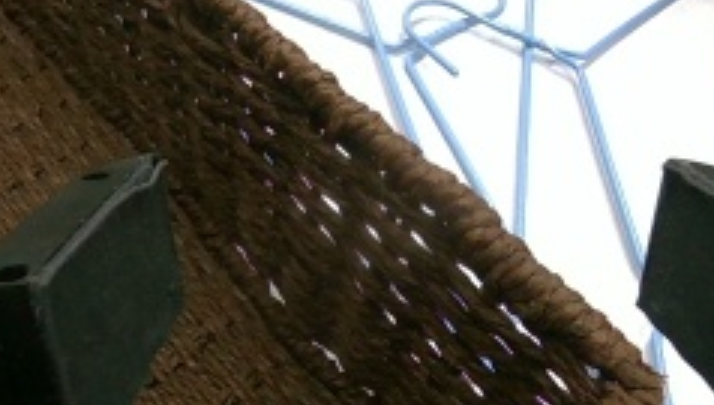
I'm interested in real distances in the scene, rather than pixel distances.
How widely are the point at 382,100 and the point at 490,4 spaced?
0.11 metres

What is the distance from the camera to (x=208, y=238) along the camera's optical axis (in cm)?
25.3

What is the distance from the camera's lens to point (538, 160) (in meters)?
0.32

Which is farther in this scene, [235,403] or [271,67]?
[235,403]

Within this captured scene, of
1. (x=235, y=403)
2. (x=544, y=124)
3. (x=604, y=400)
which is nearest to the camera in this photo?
(x=604, y=400)

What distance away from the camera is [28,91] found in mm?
291

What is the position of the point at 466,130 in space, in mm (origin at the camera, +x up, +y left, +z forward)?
(35, -54, 322)

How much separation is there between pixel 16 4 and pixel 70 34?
0.06m

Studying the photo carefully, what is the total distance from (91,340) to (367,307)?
11.3 cm

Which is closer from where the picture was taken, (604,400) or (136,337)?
(136,337)

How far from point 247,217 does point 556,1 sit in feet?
0.89

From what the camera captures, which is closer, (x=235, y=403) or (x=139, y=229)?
(x=139, y=229)

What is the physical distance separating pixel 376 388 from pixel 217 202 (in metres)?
0.09

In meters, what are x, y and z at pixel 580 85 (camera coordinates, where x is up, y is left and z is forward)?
(0.063, -0.122, 0.357)

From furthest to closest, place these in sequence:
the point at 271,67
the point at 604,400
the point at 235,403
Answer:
the point at 235,403 → the point at 271,67 → the point at 604,400

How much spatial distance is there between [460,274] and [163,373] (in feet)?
0.41

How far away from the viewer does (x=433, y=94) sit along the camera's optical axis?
1.098 ft

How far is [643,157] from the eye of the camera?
331 mm

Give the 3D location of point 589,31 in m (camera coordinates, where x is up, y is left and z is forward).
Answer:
(0.100, -0.138, 0.390)

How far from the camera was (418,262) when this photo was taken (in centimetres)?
15.4

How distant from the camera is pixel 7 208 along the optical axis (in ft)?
0.83

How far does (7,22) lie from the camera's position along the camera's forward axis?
1.034 ft

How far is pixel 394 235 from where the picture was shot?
15.7 cm
